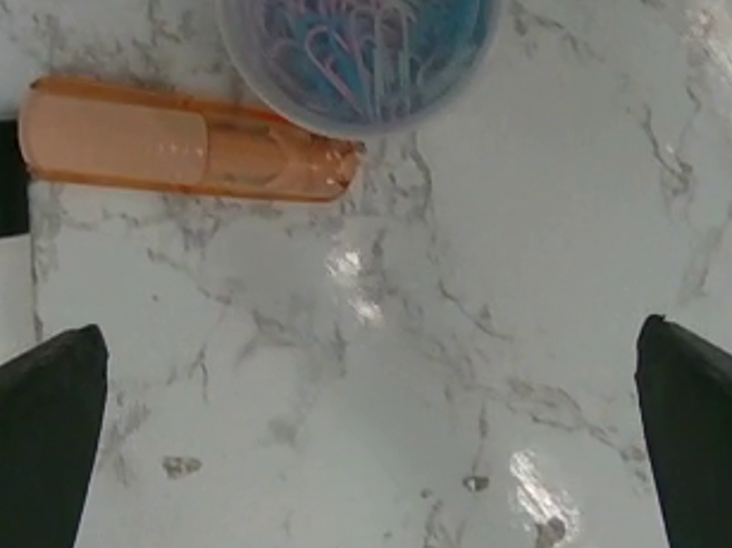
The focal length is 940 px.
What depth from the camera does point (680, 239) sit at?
24.0cm

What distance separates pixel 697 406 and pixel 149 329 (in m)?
0.170

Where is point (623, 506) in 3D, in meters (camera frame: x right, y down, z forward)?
(0.070, 0.063, 0.257)

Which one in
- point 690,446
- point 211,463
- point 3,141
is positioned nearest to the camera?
point 690,446

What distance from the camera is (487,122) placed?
0.781 feet

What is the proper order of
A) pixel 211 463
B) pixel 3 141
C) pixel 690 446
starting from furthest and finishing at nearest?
1. pixel 211 463
2. pixel 3 141
3. pixel 690 446

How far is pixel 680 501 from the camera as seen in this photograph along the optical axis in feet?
0.424

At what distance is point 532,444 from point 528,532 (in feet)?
0.085

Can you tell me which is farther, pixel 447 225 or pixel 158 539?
pixel 158 539

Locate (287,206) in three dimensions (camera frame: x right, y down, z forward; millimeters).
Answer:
(-21, -18, 247)

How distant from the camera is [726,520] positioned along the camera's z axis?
0.113 m

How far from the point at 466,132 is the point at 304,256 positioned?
0.054 m

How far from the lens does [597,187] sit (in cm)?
23.9

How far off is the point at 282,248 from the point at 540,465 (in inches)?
3.60

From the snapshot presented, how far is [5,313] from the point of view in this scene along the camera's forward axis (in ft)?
0.827

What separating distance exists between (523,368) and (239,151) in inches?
3.70

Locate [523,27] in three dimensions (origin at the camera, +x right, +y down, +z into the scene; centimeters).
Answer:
(4.0, -6.2, 23.2)

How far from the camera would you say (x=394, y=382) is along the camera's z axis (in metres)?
0.255

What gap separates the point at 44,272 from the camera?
0.257m

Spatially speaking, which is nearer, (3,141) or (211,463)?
(3,141)

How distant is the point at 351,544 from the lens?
266mm

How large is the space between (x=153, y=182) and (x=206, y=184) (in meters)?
0.013

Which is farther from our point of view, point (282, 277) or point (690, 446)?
point (282, 277)
